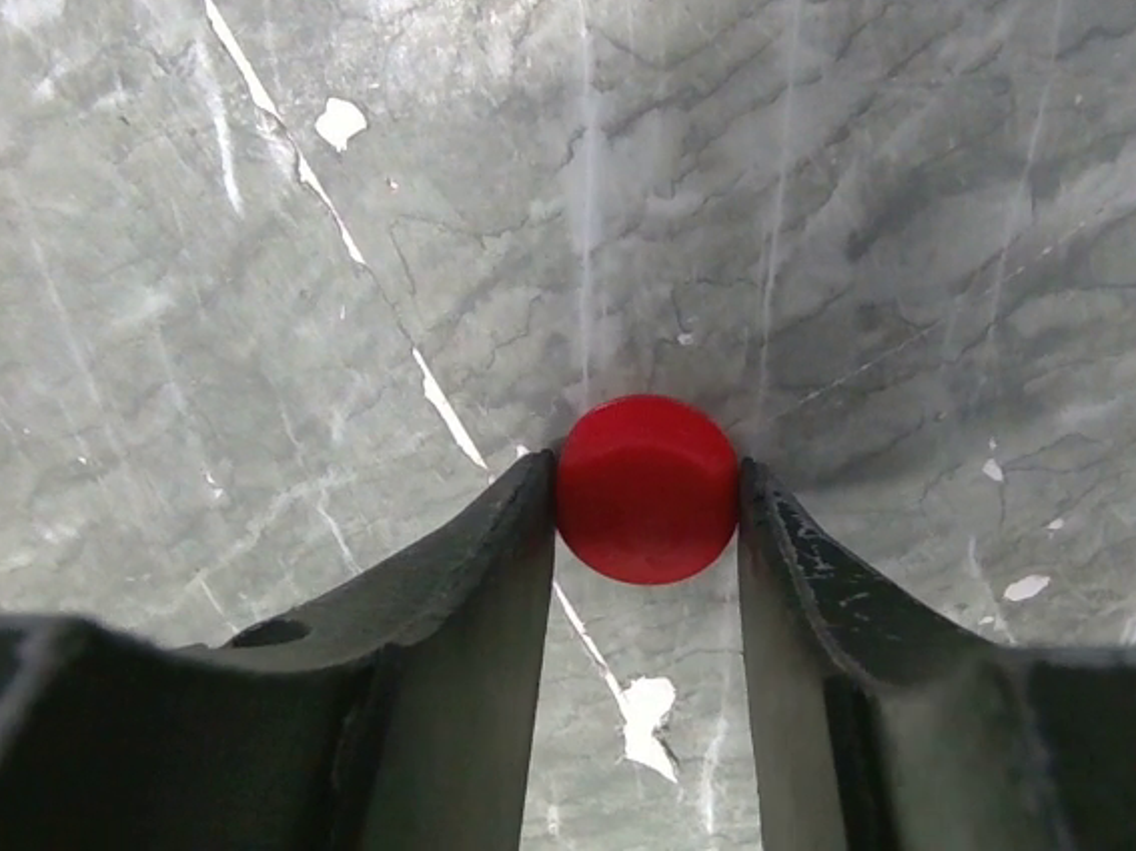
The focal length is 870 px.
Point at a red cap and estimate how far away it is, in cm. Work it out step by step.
Pixel: (644, 485)
Opposite edges: (646, 395), (646, 583)
Size in the image = 583 − 395 = 188 px
True size ≈ 3.1 cm
Depth = focal length × true size / size in the image = 870 × 3.1 / 188 = 14.3 cm
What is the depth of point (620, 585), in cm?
16.7
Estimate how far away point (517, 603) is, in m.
0.10
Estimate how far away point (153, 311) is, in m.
0.14
